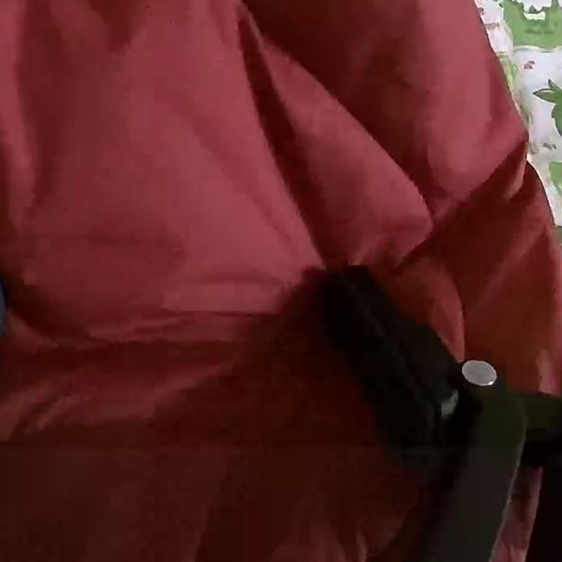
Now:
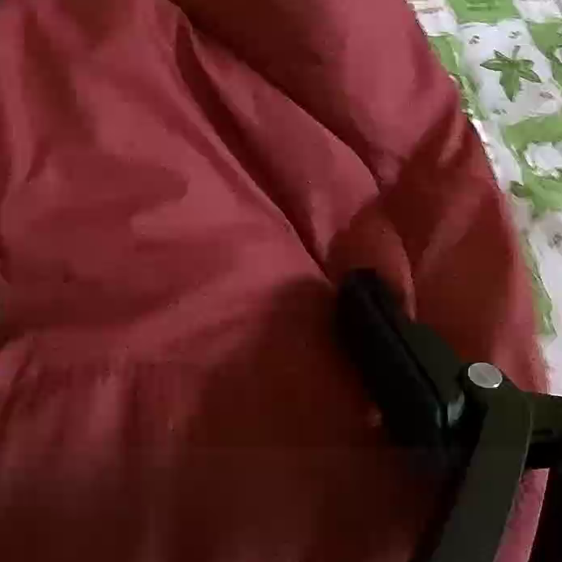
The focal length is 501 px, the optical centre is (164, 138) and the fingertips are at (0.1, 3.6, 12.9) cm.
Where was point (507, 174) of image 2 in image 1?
[554, 216]
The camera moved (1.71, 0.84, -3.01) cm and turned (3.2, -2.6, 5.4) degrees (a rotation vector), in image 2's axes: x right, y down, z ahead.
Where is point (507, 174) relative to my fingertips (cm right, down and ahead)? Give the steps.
In image 1: (554, 216)
Lens distortion: too large to triangulate
Depth by eye: about 16.5 cm
Right of the camera: about 13.7 cm
Down from the camera: about 1.4 cm
From the fingertips = (right, down, depth) - fingertips = (13.7, 1.4, 16.5) - (0.1, 3.6, 12.9) = (13.6, -2.2, 3.6) cm
Would closing now pinch that exact spot? no
